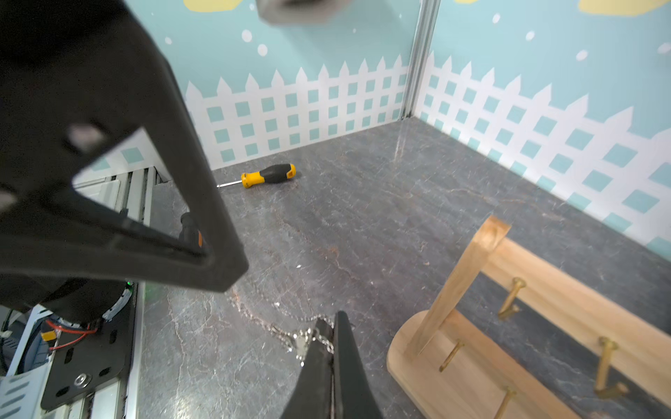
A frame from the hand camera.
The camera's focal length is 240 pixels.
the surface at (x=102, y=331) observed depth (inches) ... 10.8
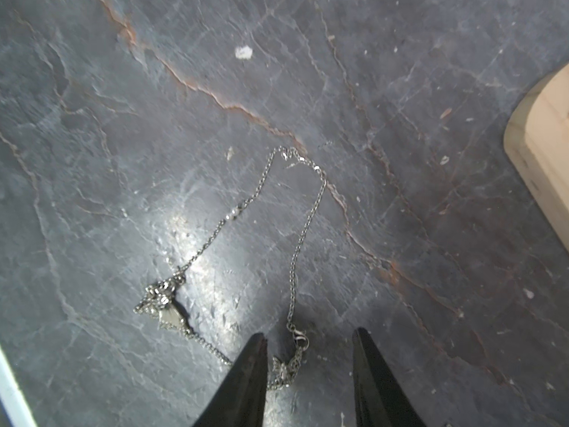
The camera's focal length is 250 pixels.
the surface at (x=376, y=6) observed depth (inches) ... 4.9
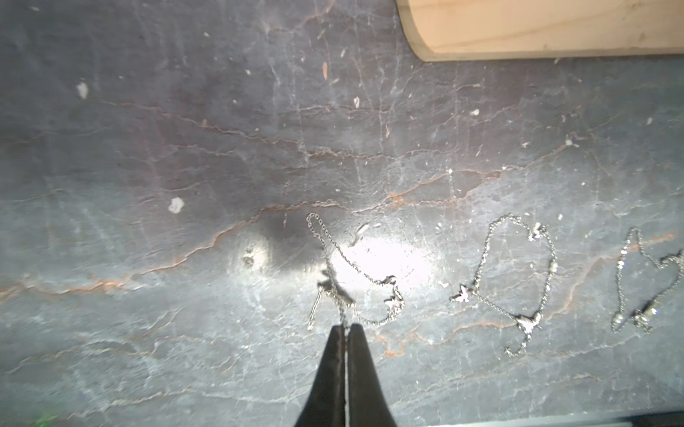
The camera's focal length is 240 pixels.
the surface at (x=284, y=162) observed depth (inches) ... 5.0
